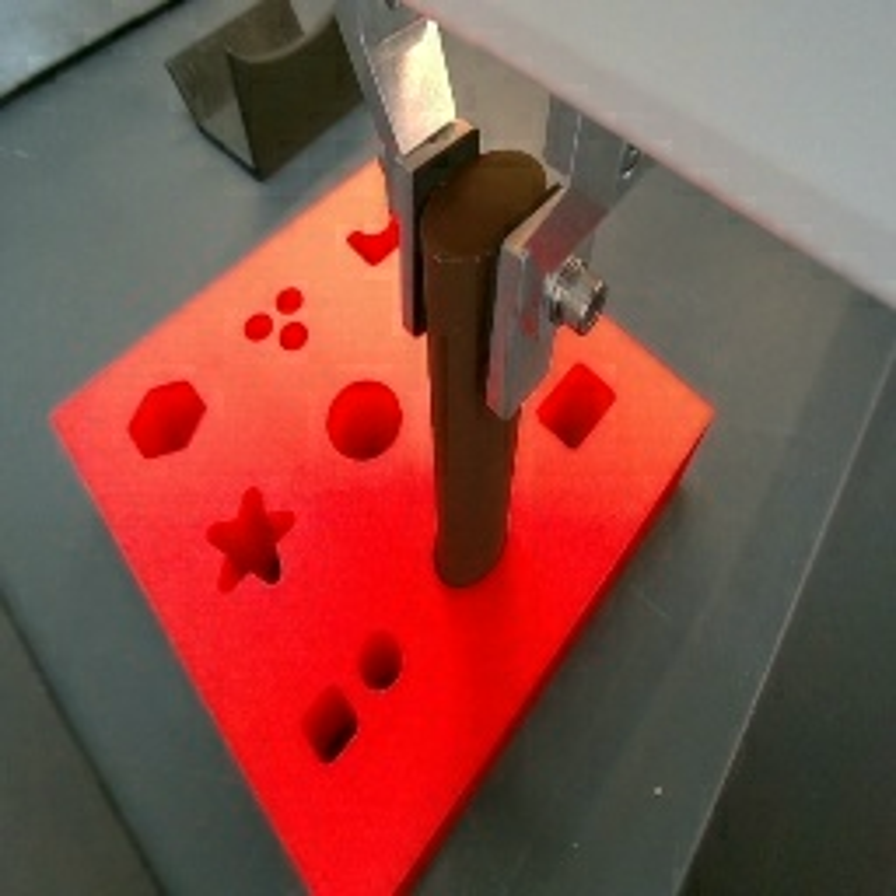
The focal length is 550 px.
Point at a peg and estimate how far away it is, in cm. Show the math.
Pixel: (474, 425)
Edge pixels: (434, 569), (497, 151)
Size in pixels = √((497 − 434)² + (569 − 151)²) = 423 px
Actual size ≈ 13.1 cm
Distance from the camera = focal length × actual size / size in pixels = 550 × 13.1 / 423 = 17.0 cm
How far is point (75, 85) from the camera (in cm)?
47.5
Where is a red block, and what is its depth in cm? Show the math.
Pixel: (211, 530)
Edge pixels: (113, 368), (552, 668)
Size in pixels = √((552 − 113)² + (668 − 368)²) = 532 px
Actual size ≈ 23.8 cm
Distance from the camera = focal length × actual size / size in pixels = 550 × 23.8 / 532 = 24.6 cm
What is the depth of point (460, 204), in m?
0.128
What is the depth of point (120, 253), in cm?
38.5
